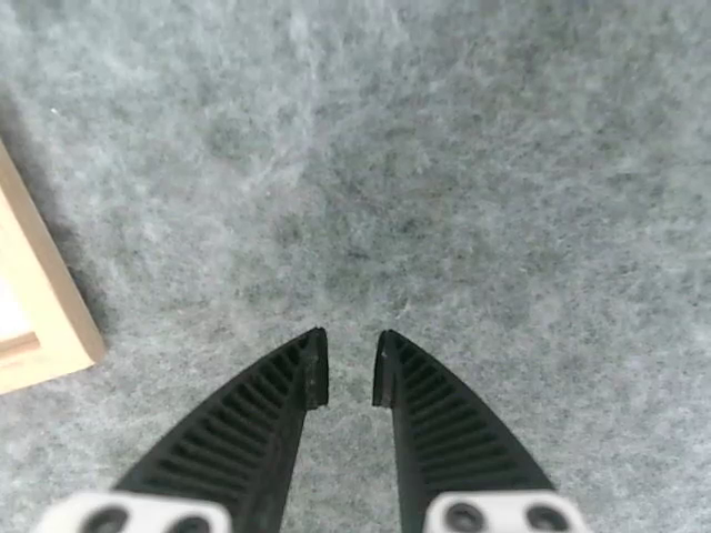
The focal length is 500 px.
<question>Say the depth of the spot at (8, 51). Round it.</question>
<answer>0.12 m</answer>
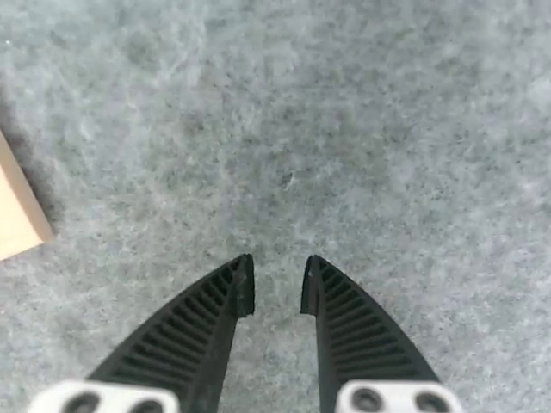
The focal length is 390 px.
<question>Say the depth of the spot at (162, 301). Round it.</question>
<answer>0.14 m</answer>
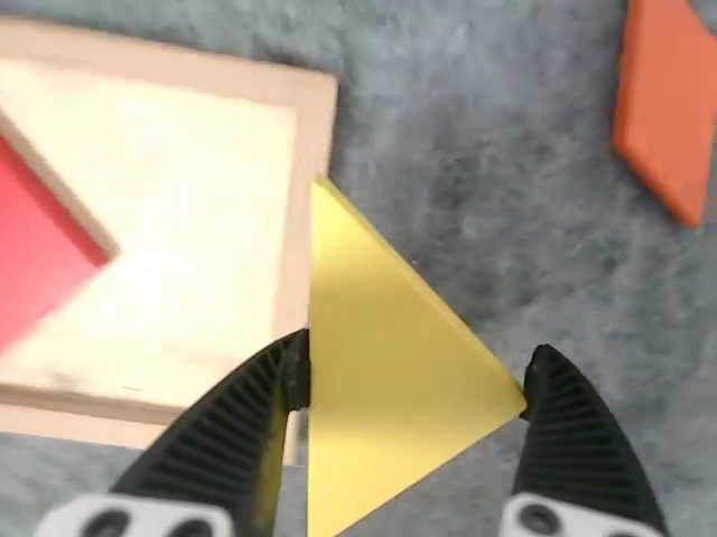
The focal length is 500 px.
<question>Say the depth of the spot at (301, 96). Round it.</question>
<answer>0.14 m</answer>
